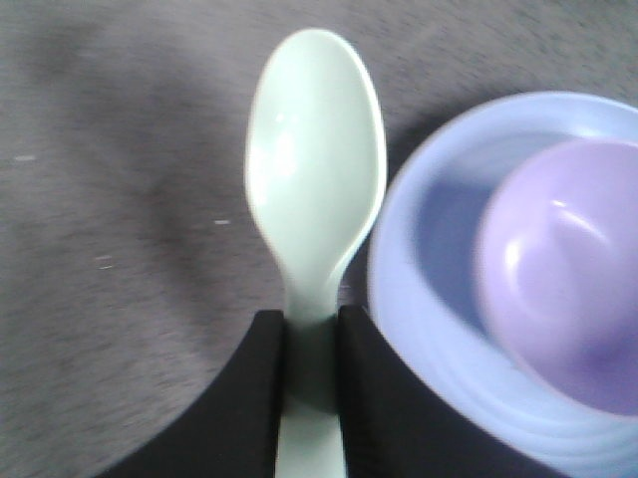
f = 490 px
(1) Determine whether the spoon located at (314, 169) is located at a distance greater than 20 cm from the camera. Yes or no?
Solution: No.
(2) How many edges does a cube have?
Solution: Twelve edges
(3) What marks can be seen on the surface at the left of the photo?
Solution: It has lighter, blurry speckles scattered over a dark grey background.
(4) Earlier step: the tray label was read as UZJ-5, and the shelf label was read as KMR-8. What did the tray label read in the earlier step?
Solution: The tray label read UZJ-5.
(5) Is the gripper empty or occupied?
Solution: Occupied
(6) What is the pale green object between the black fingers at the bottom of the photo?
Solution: A spoon
